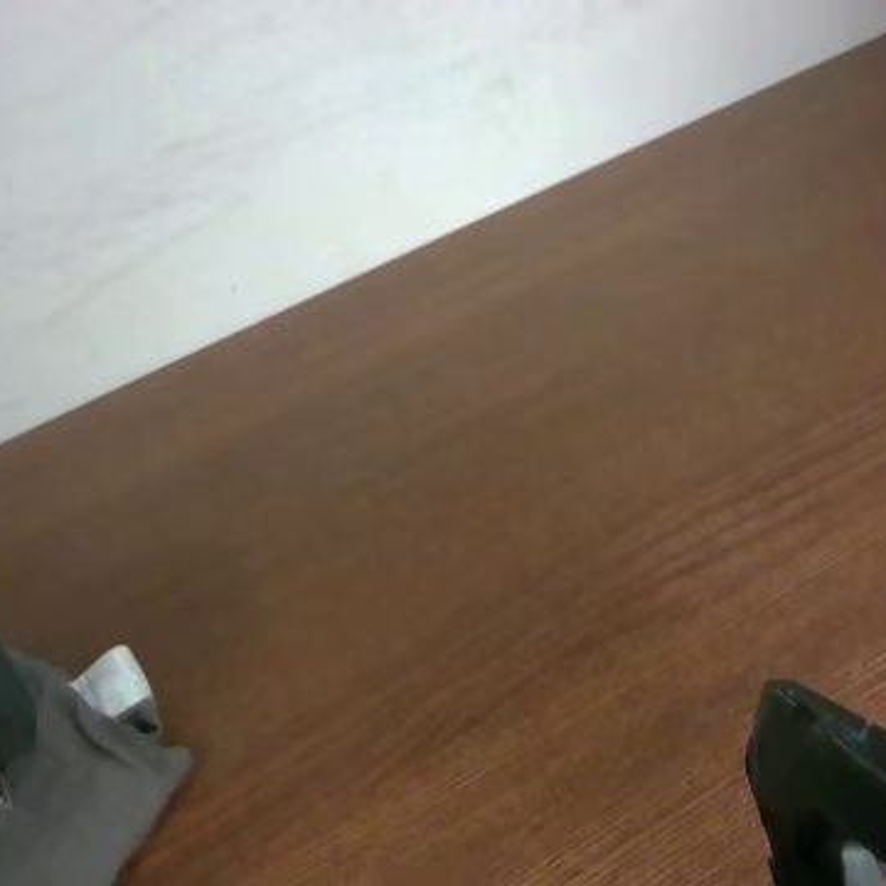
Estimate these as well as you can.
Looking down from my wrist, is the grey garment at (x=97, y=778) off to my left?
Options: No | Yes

Yes

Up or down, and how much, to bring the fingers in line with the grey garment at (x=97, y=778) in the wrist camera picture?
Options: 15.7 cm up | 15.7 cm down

15.7 cm down

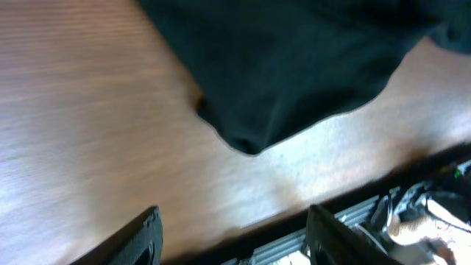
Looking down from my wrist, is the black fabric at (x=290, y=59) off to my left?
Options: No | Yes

No

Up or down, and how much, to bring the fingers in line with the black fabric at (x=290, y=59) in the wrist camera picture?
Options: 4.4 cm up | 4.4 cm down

4.4 cm up

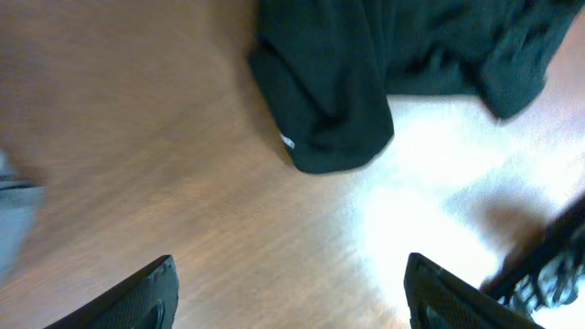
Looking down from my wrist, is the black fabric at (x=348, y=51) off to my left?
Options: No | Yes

No

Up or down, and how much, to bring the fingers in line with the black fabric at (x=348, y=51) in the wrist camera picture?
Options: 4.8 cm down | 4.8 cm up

4.8 cm up

